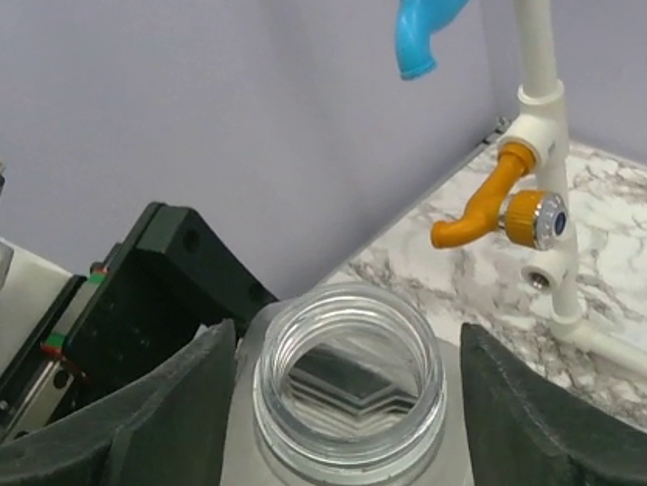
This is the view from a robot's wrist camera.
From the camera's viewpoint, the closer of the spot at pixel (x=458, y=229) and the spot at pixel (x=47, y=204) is the spot at pixel (x=458, y=229).
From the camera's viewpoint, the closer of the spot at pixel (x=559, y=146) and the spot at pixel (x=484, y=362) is the spot at pixel (x=484, y=362).
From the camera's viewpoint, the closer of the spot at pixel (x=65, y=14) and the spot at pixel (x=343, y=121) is the spot at pixel (x=65, y=14).
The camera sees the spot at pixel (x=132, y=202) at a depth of 656 mm.
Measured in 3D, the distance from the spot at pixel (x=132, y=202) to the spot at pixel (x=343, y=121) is 281 mm.
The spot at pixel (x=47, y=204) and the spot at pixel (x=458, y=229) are 405 mm apart.
